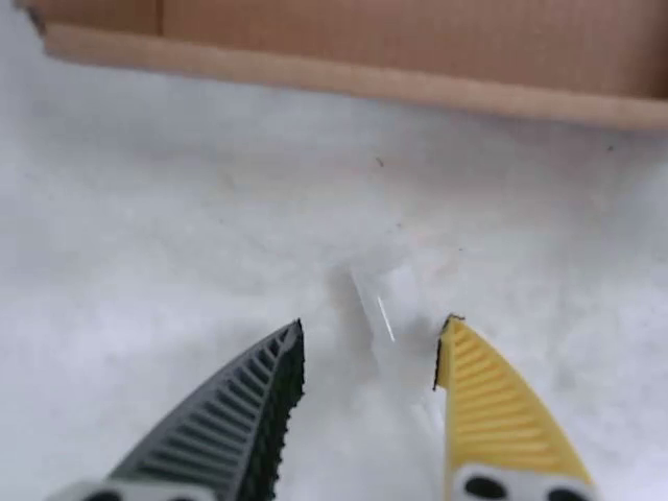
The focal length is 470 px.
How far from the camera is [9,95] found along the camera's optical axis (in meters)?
0.13

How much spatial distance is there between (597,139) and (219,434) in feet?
0.42

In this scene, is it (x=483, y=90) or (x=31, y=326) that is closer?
(x=483, y=90)

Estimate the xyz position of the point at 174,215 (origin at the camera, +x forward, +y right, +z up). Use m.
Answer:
(0.141, -0.048, 0.010)

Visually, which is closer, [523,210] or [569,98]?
[569,98]

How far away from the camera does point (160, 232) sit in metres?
0.14

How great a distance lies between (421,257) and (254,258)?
52 mm

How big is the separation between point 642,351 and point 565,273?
4.1 cm

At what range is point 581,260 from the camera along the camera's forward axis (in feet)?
0.48

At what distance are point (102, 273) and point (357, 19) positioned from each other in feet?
0.35

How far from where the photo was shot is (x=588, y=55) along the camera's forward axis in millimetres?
130

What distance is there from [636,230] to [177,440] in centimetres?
14.1

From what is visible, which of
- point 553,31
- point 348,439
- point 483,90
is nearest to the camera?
point 483,90

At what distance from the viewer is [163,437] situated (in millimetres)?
87

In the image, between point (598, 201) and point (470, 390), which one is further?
point (598, 201)

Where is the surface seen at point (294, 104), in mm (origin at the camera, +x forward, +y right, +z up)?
(133, -11, 40)

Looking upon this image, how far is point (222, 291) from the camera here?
0.486ft

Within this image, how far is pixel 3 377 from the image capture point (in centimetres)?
15.5

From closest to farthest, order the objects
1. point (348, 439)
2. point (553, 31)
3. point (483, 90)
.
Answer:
point (483, 90) → point (553, 31) → point (348, 439)

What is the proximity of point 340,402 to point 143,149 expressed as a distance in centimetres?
10.2

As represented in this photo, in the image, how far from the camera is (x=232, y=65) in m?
0.08

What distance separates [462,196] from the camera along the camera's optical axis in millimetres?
141

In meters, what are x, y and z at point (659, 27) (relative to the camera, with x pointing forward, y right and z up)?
(0.128, 0.088, 0.060)
